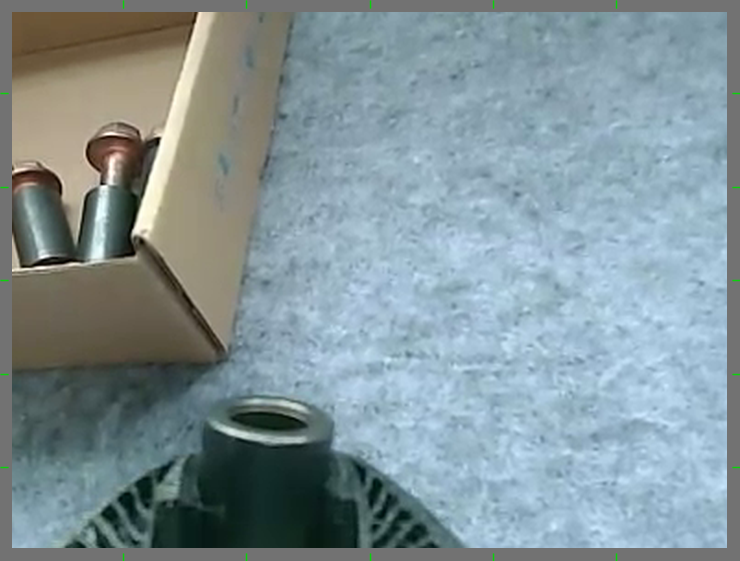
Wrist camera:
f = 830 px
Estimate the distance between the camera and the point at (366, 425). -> 20.5 centimetres from the camera.
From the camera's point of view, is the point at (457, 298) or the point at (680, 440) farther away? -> The point at (457, 298), by depth.
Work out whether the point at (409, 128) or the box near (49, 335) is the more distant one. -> The point at (409, 128) is deeper.
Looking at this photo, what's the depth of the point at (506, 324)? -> Estimated at 21.2 centimetres.
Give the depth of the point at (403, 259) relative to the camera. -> Its depth is about 23.2 centimetres.
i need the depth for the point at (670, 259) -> The depth is 21.2 centimetres.
